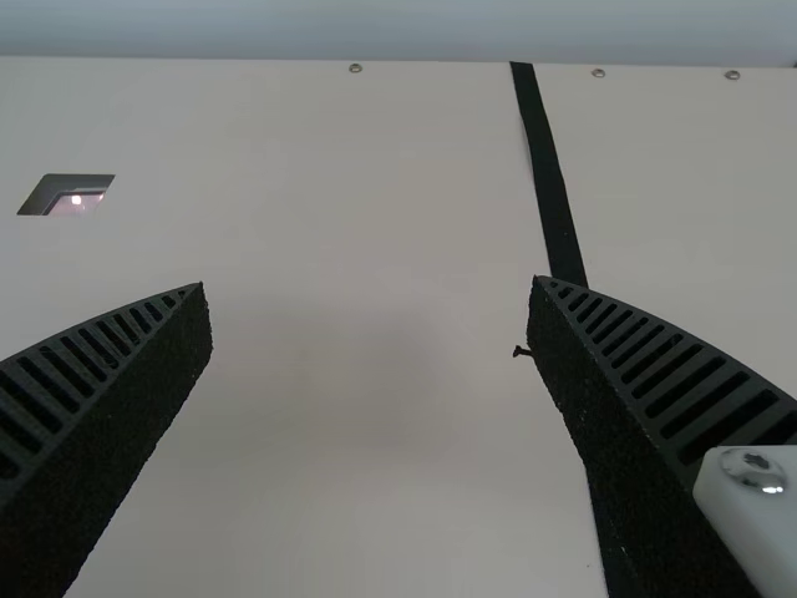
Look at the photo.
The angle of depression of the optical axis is 53°.
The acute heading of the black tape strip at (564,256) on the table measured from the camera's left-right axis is 88°.
